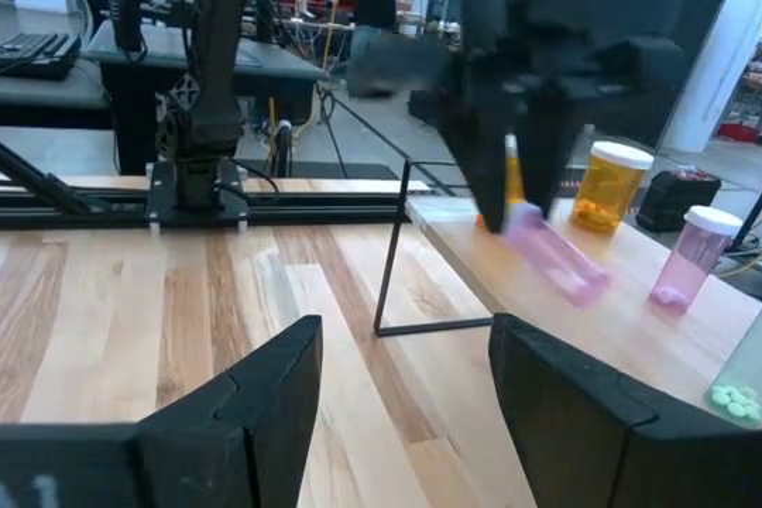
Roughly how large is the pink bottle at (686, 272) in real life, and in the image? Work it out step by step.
Real size ~ 6.5 cm
Endpoints: (669, 308), (718, 211)
Size in the image = sqrt((718 - 669)**2 + (308 - 211)**2) = 109 px
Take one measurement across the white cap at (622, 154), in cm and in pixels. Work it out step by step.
Real size ~ 4.6 cm
Endpoints: (593, 146), (653, 164)
Size in the image = sqrt((653 - 593)**2 + (164 - 146)**2) = 63 px
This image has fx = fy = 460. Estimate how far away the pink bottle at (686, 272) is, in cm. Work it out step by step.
Distance = focal length * real size / size in the image = 460 * 6.5 / 109 = 27.4 cm
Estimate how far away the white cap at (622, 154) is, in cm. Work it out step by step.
Distance = focal length * real size / size in the image = 460 * 4.6 / 63 = 33.6 cm
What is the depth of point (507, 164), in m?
0.239
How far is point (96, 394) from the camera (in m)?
0.345
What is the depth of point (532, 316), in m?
0.257
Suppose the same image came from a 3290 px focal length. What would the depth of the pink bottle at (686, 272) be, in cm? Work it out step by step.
Distance = focal length * real size / size in the image = 3290 * 6.5 / 109 = 196.2 cm
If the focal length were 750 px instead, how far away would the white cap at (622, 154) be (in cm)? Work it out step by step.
Distance = focal length * real size / size in the image = 750 * 4.6 / 63 = 54.8 cm
